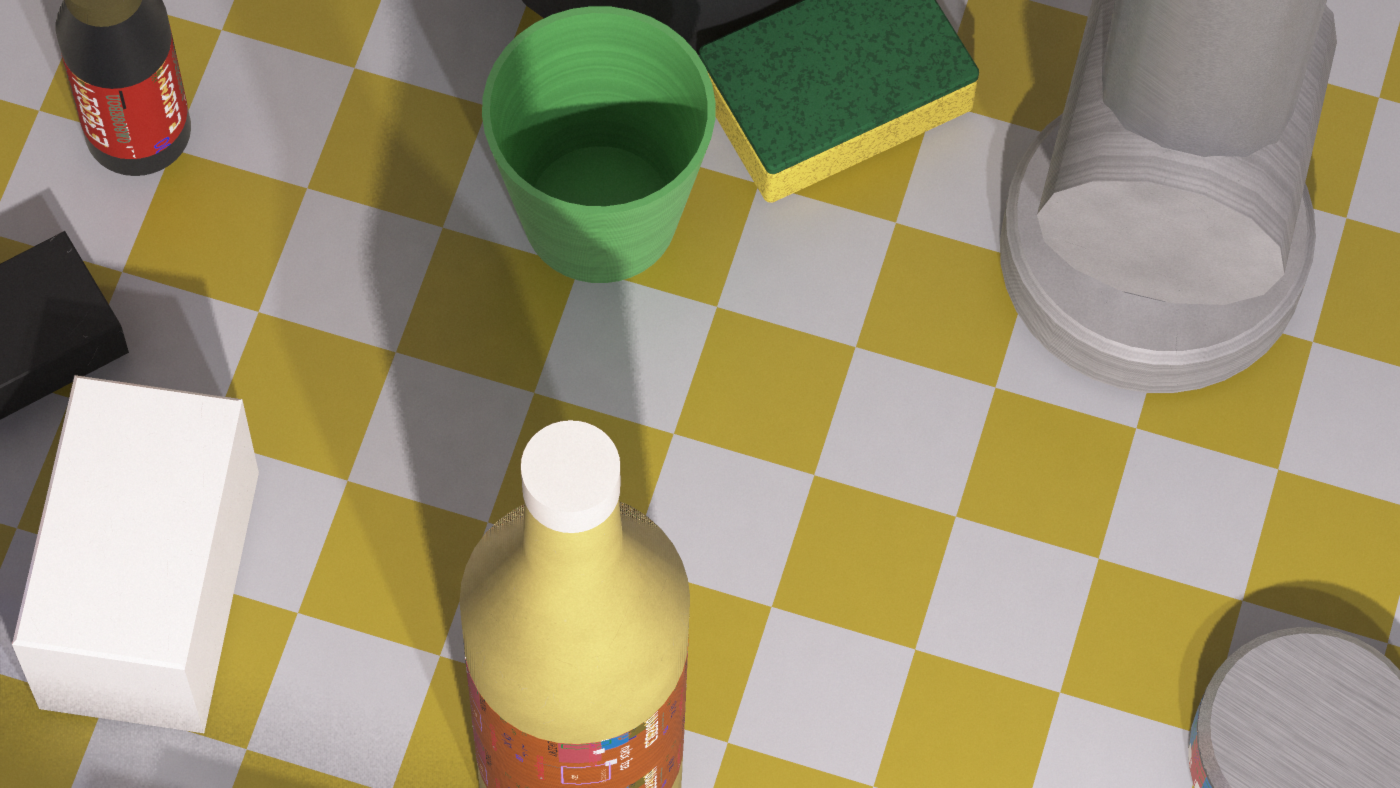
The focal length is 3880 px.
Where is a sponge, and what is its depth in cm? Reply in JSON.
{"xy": [835, 85], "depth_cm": 153.2}
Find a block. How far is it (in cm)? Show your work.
Pixel: (137, 554)
Edge pixels: (102, 717), (170, 389)
Apparent size = sqrt((170 - 102)^2 + (717 - 389)^2) = 335 px
Actual size: about 12.6 cm
Depth = focal length * actual size / apparent size = 3880 * 12.6 / 335 = 145.9 cm
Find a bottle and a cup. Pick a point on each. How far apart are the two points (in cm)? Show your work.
Bottle: at (576, 629), depth: about 123.8 cm
Cup: at (599, 137), depth: about 154.5 cm
Offset across the image: about 17.7 cm
Depth offset = 154.5 - 123.8 = 30.7 cm
Total distance = sqrt(offset across the image^2 + depth offset^2) = sqrt(17.7^2 + 30.7^2) = 35.4 cm
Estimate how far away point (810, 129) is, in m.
1.524
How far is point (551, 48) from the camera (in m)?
1.488
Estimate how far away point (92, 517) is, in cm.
140.8
